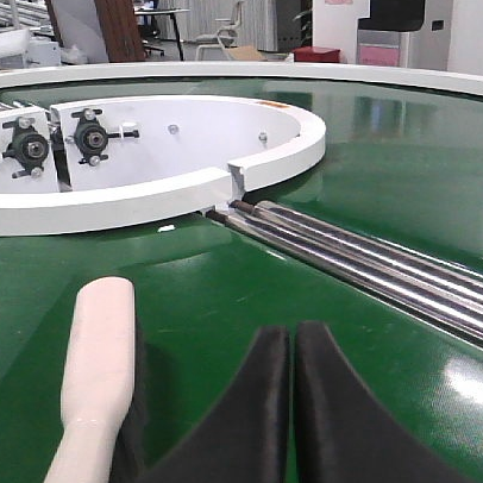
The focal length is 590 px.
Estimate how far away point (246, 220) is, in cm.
66.1
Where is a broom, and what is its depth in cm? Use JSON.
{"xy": [98, 371], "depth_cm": 31.2}
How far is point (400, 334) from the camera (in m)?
0.442
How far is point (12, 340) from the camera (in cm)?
44.4
